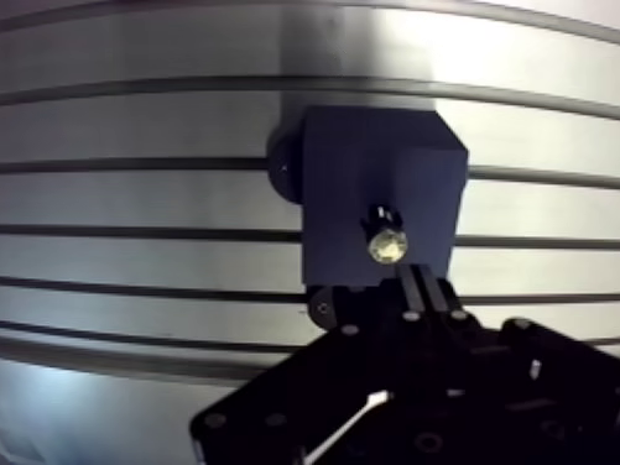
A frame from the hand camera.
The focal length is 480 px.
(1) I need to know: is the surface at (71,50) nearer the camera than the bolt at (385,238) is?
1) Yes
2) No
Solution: 2
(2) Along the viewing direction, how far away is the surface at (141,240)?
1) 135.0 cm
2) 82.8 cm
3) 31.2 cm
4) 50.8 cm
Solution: 3
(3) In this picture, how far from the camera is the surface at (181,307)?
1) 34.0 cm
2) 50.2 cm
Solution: 1
